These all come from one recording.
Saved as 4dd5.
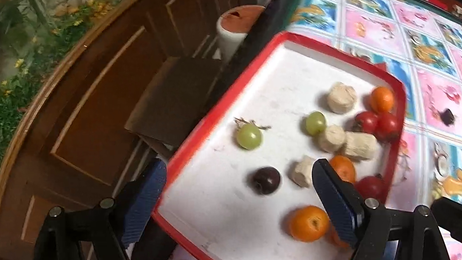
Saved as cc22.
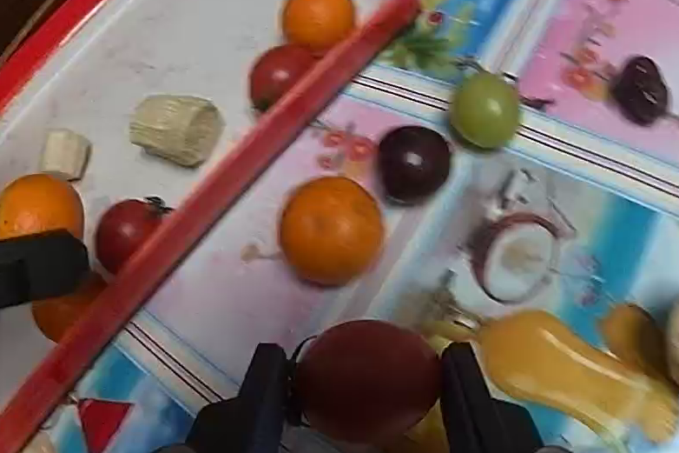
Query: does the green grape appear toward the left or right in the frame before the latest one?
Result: right
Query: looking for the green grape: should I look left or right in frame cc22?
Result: right
